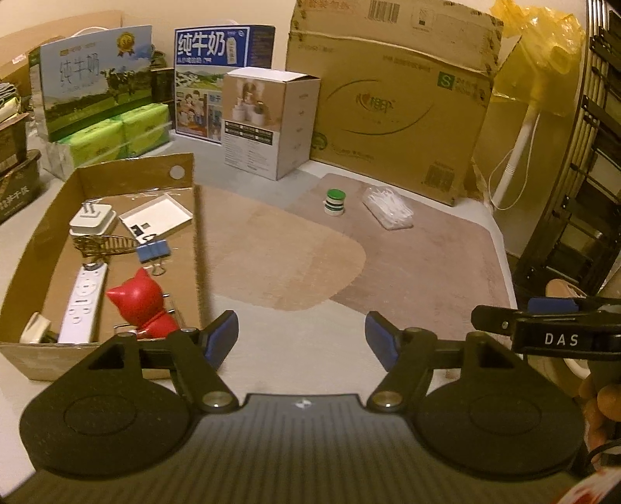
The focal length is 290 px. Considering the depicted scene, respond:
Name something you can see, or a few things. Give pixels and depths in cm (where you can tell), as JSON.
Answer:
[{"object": "white plug", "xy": [93, 220], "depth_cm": 31.4}, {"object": "white card box", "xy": [155, 217], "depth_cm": 38.0}, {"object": "white remote", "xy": [84, 302], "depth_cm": 23.5}, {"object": "blue binder clip", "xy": [153, 252], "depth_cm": 31.5}, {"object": "green-capped striped jar", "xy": [335, 201], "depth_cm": 43.0}, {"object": "shallow cardboard tray", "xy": [196, 245]}]

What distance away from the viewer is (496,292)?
35.1 centimetres

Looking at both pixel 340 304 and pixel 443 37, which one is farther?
pixel 443 37

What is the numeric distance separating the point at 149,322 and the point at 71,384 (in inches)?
7.01

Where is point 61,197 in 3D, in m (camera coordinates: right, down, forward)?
(-0.344, -0.069, 0.303)

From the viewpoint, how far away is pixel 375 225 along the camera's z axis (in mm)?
440

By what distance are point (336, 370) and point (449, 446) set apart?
8.82 inches

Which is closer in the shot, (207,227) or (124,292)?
(124,292)

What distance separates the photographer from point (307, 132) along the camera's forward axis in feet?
1.755

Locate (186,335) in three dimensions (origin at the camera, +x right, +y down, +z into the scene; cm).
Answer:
(-4.2, 3.2, 9.4)

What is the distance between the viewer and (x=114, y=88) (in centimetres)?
44.2

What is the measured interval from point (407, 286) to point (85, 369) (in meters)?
0.347

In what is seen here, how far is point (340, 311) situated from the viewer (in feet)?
1.004

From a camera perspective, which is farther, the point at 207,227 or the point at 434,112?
the point at 434,112

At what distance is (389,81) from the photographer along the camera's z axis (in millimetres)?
441

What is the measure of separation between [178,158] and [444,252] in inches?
17.38

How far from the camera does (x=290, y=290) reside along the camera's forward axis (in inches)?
12.57

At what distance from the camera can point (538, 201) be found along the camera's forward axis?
884 mm
